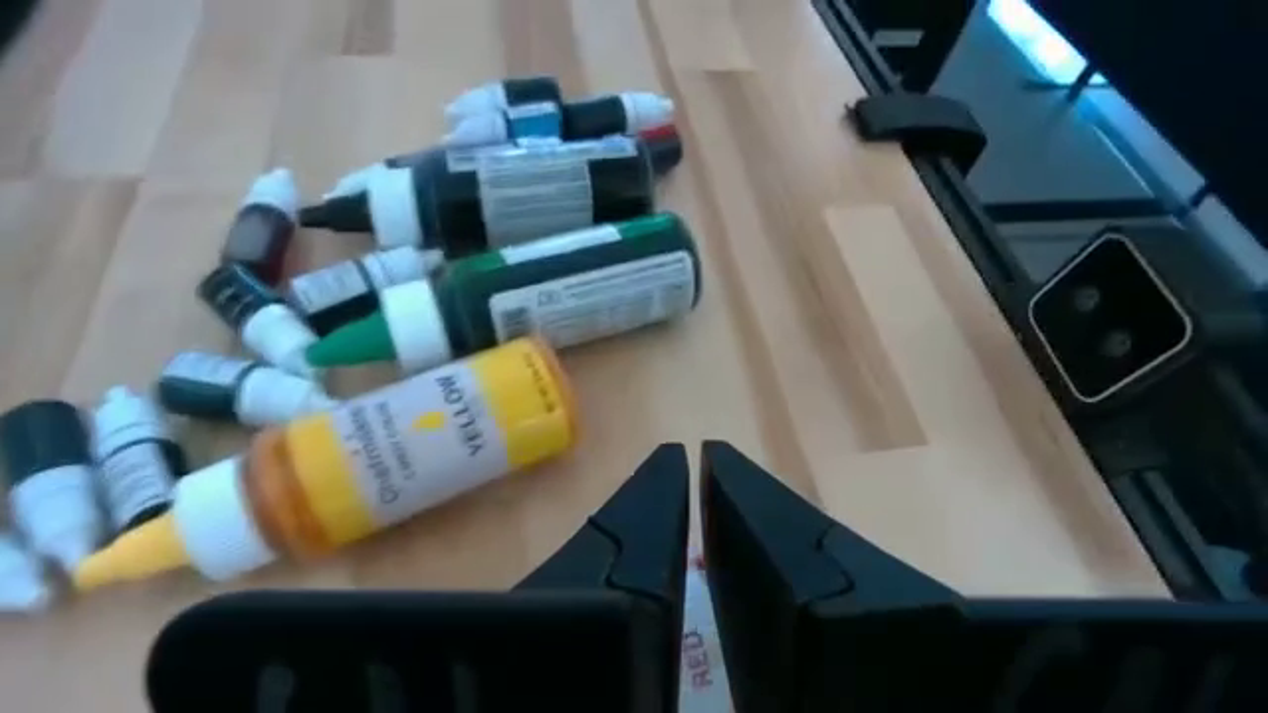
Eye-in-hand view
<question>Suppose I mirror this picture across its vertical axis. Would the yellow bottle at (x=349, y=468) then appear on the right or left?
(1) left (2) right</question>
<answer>2</answer>
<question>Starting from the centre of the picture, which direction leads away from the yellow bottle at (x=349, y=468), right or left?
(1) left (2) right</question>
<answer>2</answer>
